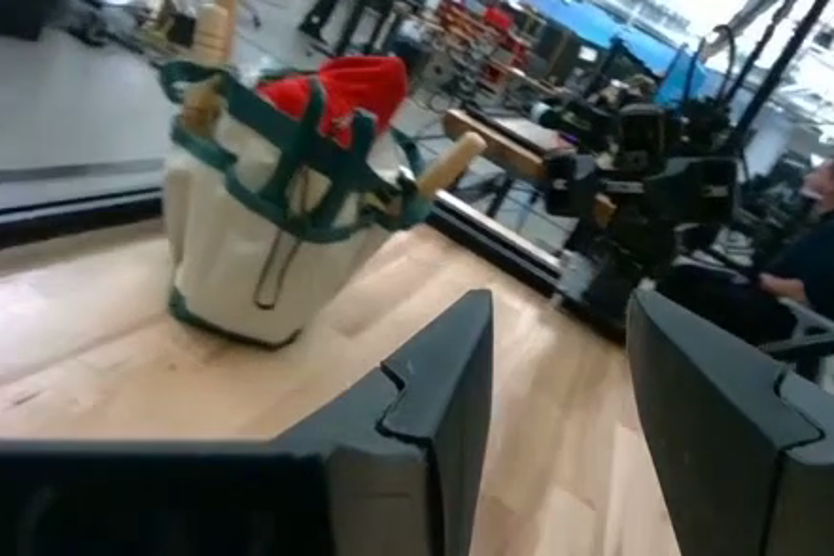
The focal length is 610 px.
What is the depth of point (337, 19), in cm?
522.9
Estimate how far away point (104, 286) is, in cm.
37.9
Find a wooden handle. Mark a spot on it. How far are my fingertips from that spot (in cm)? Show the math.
Where the fingertips would meet: at (562, 328), depth ~ 11.0 cm
Wooden handle: at (456, 157), depth ~ 42.0 cm
Forward = object depth - fingertip depth = 42.0 - 11.0 = 31.0 cm
Right of the fingertips ~ -4.4 cm
Down from the fingertips ~ -6.2 cm
Straight-line distance = sqrt(forward**2 + right**2 + down**2) = sqrt(31.0**2 + (-4.4)**2 + (-6.2)**2) = 31.9 cm
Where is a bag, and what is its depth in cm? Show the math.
Location: (288, 203)
Edges: (163, 206), (428, 202)
Span in pixels = sqrt((428 - 163)**2 + (206 - 202)**2) = 265 px
Physical span ~ 16.8 cm
Depth = focal length * physical span / span in pixels = 610 * 16.8 / 265 = 38.7 cm
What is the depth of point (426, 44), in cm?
507.0
